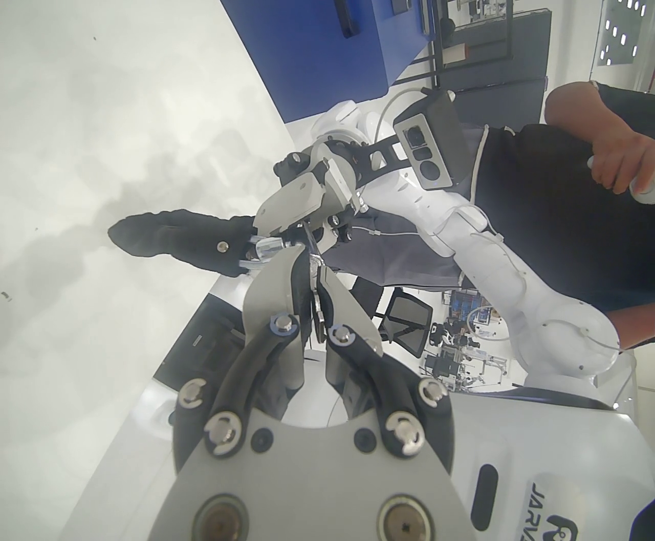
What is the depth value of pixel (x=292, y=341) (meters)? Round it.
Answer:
Roughly 0.08 meters from the viewpoint.
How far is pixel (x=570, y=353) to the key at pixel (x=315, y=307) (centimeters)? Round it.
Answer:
It's about 42 centimeters.
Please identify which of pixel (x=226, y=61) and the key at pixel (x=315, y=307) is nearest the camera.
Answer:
The key at pixel (x=315, y=307), it seems.
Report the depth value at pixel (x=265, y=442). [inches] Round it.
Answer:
I'd estimate 2 inches.
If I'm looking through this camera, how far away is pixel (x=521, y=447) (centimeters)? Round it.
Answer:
26 centimeters or so.
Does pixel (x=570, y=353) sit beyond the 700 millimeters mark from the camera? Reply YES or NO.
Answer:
NO
